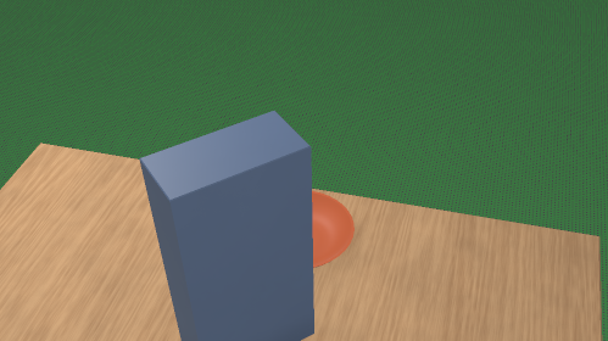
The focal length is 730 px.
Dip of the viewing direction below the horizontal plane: 40°
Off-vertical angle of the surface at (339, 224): 51°
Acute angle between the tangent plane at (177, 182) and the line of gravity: 90°
